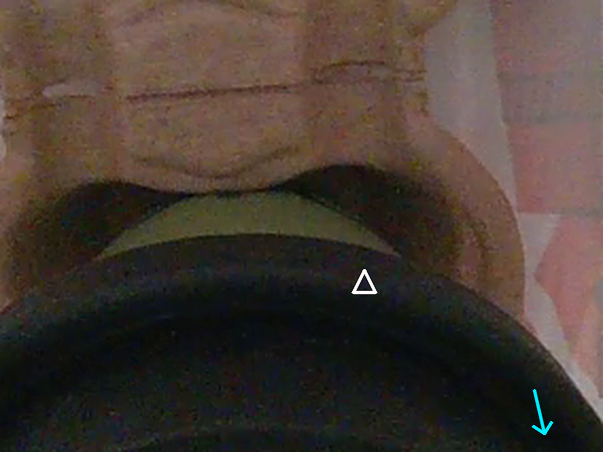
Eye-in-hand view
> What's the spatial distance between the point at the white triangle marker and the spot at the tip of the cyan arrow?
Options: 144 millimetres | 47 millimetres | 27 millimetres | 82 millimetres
27 millimetres
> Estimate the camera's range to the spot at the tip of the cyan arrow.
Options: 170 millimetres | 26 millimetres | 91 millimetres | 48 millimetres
91 millimetres
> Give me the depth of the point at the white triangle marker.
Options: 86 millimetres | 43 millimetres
86 millimetres
